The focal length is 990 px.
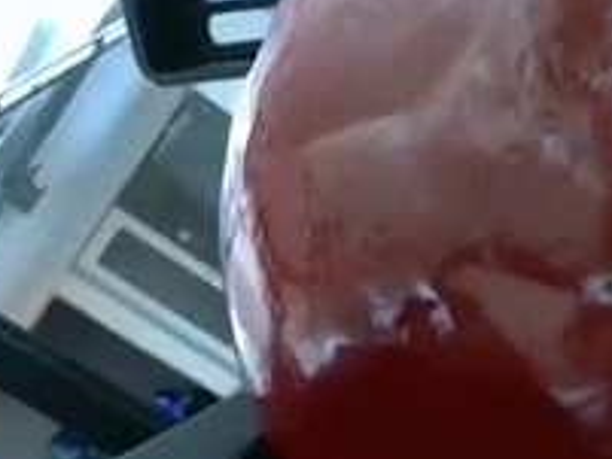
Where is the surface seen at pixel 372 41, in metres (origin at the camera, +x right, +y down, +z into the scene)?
(0.005, -0.015, 0.077)

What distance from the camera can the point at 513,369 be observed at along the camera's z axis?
68mm

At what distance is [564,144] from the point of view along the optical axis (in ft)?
0.217

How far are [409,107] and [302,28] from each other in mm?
15

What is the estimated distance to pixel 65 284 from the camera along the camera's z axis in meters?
4.729

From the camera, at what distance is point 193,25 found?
21.0 cm

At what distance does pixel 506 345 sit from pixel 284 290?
0.019m

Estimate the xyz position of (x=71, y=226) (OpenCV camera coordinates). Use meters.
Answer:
(-0.986, -0.013, 4.682)

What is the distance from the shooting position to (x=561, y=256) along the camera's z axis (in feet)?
0.213

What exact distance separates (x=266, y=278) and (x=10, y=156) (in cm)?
474.6

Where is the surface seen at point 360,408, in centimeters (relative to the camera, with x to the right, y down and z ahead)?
(0.4, 1.4, 7.5)

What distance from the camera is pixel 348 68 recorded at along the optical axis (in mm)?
78

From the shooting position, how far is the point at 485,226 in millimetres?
68

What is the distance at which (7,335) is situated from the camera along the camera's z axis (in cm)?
72.2

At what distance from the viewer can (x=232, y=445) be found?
3.38 inches
